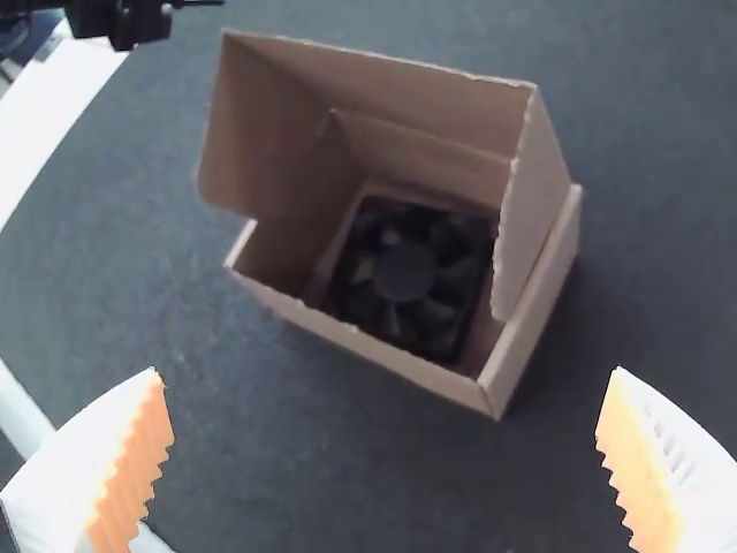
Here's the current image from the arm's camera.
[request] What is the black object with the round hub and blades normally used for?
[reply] It is normally used to blow air, often to cool electronics.
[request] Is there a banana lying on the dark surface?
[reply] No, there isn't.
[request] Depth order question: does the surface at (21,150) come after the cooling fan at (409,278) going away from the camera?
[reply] yes
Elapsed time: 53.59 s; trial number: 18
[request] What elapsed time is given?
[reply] 53.59 s
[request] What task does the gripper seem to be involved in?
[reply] It seems to be packing a fan into a cardboard box or unpacking it.
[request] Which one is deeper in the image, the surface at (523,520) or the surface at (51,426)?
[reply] the surface at (51,426)
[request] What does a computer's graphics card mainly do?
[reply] It processes and produces the images shown on the screen.
